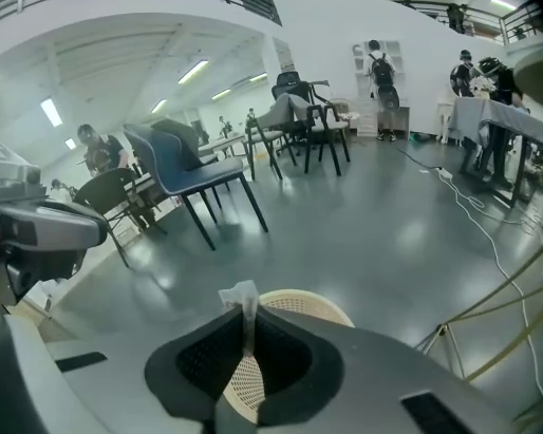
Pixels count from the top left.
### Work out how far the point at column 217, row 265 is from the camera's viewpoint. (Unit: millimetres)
roughly 832 mm

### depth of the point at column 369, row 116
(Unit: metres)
roughly 2.735 m

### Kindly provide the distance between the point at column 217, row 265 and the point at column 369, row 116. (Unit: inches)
roughly 147.6 in

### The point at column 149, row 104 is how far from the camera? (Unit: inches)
roughly 132.6 in

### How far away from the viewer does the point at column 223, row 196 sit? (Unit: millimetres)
roughly 1611 mm

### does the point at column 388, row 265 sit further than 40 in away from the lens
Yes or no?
no

